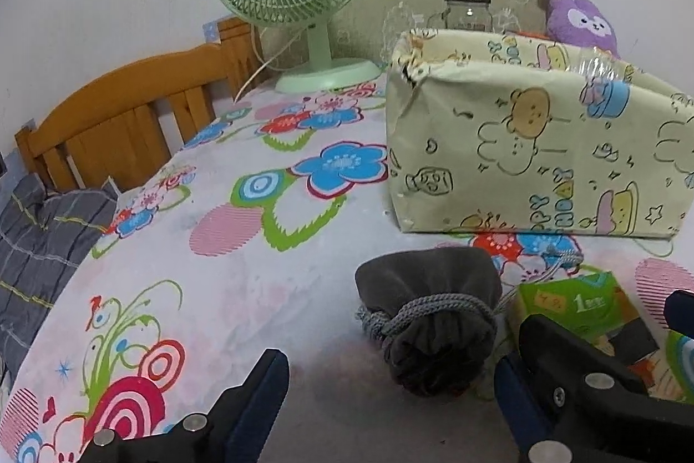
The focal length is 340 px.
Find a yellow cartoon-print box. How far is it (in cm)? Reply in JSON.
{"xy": [513, 133], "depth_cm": 14.1}
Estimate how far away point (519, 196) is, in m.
0.165
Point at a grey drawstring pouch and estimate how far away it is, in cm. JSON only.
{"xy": [430, 303], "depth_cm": 11.1}
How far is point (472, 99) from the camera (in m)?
0.130
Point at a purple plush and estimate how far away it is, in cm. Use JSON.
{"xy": [575, 23], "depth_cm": 41.3}
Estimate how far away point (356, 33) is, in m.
0.537
